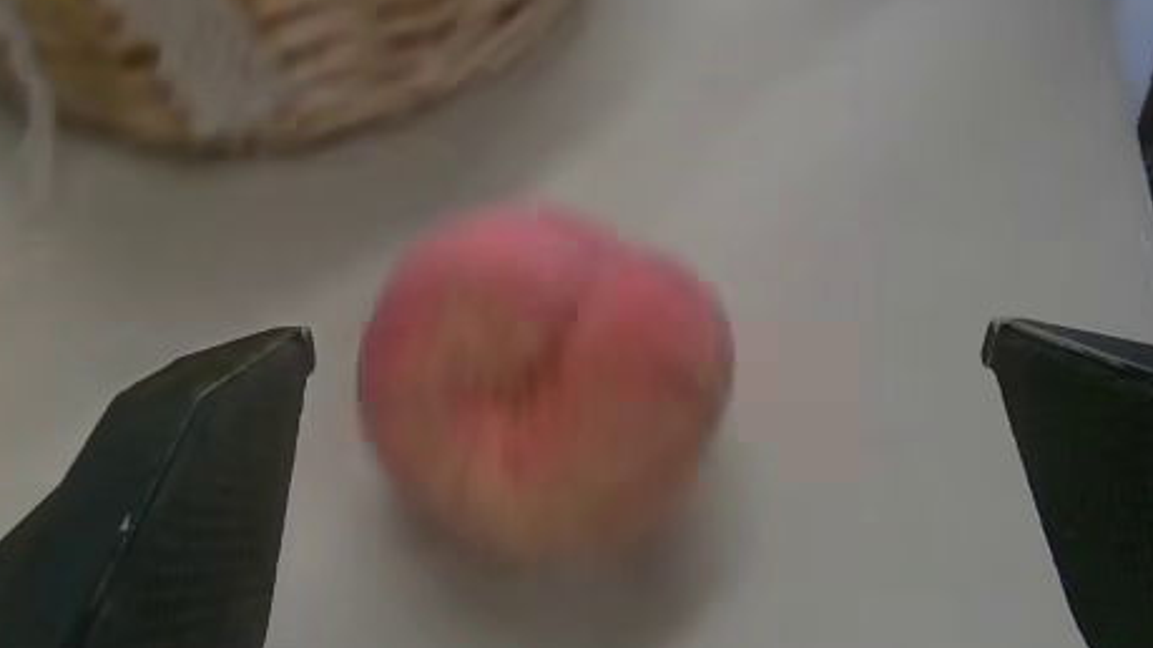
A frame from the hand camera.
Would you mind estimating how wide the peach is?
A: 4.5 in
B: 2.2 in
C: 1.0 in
B
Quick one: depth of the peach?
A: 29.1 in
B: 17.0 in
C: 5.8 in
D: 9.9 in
C
